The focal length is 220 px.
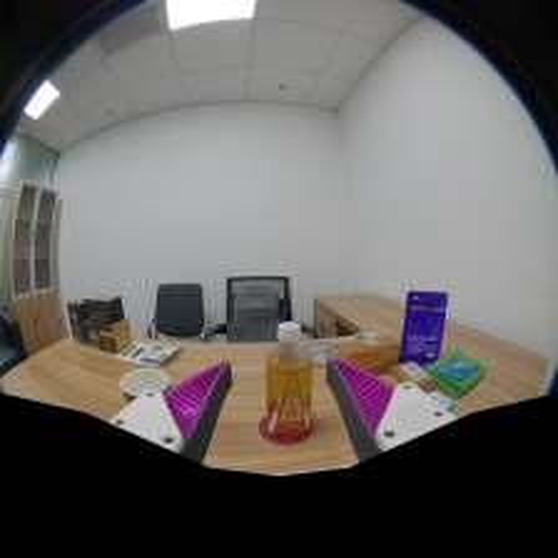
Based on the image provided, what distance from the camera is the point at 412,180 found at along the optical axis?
98.8 centimetres

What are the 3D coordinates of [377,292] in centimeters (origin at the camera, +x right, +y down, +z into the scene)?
(70.4, 10.8, 147.1)

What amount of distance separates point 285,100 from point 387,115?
44.29 inches

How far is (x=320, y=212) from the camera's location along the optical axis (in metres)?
1.79

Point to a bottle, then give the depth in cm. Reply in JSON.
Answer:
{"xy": [292, 377], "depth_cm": 24.0}

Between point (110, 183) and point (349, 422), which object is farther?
point (110, 183)

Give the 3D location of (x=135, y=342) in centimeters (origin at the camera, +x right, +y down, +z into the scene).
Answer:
(-49.7, 22.2, 60.1)

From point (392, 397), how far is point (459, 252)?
1.02 metres

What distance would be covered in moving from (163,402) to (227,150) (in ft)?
6.45

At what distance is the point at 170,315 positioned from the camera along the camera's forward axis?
1.41 m

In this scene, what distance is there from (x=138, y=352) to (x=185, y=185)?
1.49m

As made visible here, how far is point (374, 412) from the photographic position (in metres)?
0.08

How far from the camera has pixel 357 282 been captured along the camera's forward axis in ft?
5.77

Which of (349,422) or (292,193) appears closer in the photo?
(349,422)

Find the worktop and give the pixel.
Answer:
[75, 379]

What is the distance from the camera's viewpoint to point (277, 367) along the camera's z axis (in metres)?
0.24

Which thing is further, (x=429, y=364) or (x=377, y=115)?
(x=377, y=115)

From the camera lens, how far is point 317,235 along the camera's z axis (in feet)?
5.90

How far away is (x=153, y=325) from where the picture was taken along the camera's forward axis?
55.61 inches
